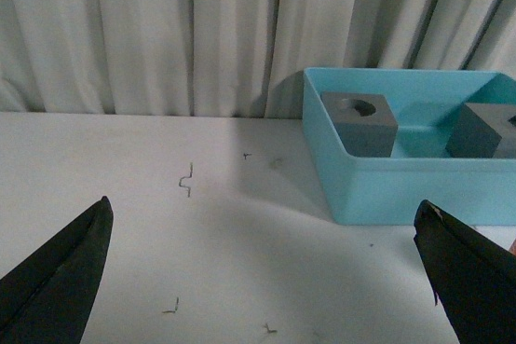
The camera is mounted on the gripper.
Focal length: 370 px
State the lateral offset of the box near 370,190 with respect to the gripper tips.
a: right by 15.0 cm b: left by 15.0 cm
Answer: a
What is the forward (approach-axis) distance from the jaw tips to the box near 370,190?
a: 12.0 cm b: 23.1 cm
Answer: b
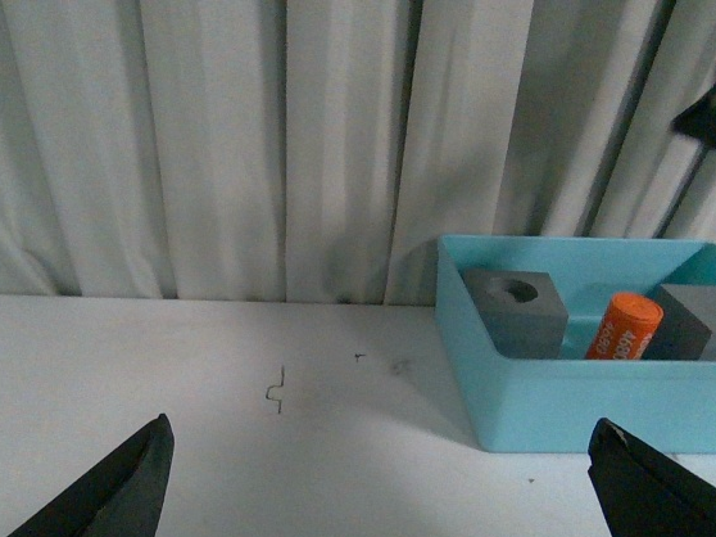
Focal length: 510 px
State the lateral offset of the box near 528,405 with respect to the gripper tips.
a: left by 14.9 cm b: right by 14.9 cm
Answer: b
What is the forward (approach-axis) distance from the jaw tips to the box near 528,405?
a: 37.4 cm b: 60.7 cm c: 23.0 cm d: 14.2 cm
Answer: c
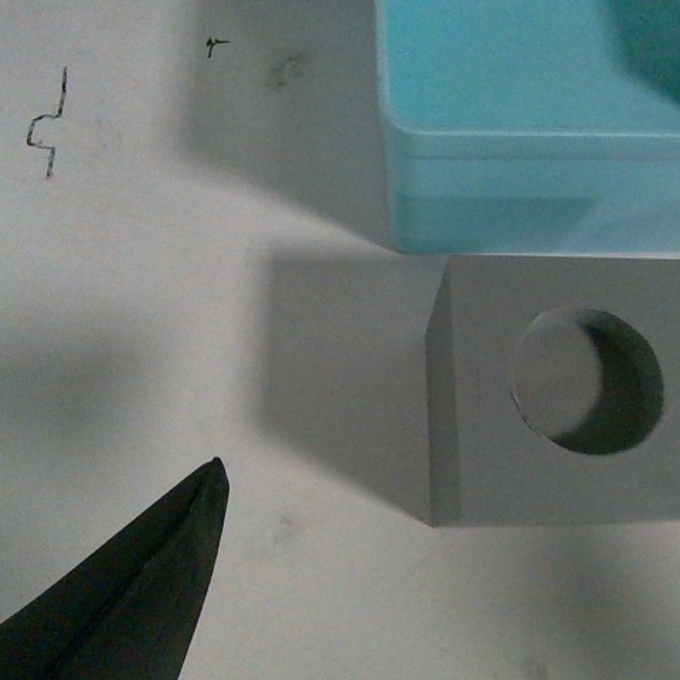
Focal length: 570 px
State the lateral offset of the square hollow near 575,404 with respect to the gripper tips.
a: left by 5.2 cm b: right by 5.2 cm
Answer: b
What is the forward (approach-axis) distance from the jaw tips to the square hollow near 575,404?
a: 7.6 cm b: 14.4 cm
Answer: a
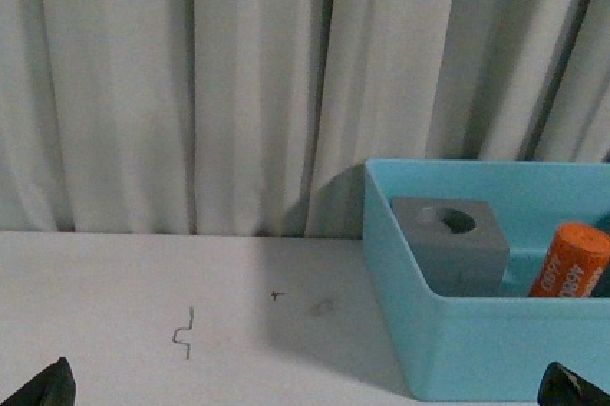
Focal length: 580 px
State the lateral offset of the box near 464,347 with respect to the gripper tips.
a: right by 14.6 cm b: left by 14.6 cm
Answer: a
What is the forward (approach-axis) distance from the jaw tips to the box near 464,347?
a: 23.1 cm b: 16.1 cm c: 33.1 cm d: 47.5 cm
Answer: a
